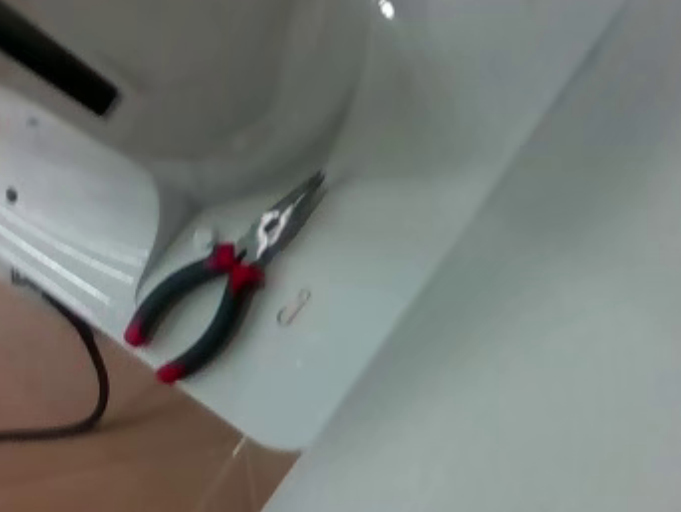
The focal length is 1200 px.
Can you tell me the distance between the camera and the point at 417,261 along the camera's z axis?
65.3 centimetres

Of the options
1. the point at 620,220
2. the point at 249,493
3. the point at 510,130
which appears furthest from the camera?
the point at 249,493

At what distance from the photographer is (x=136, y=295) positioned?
0.677m

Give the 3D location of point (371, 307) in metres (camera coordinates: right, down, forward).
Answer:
(0.017, 0.028, 0.657)

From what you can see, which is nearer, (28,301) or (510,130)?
(510,130)

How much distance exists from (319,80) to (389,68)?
46mm

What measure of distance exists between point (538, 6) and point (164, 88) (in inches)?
8.49

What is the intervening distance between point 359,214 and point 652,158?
0.441m

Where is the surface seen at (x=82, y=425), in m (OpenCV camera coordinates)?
(-0.221, 0.146, 1.045)

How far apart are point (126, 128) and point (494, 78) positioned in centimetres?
20.4

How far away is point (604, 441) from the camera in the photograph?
222 millimetres

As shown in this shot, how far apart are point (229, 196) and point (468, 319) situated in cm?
45.5

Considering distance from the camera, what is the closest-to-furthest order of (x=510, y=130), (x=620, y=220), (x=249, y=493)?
(x=620, y=220) → (x=510, y=130) → (x=249, y=493)

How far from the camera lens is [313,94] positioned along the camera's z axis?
2.137 ft

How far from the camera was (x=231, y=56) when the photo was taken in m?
0.590

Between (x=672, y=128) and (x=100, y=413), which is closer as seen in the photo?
(x=672, y=128)

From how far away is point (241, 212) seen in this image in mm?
678

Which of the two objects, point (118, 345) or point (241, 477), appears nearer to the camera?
point (118, 345)

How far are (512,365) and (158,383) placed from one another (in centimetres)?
84.3

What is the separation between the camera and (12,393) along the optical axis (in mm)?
1069

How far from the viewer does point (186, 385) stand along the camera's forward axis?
68.8 cm

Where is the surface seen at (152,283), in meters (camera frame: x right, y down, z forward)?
(-0.104, 0.016, 0.676)

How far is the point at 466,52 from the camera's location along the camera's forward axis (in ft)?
2.180
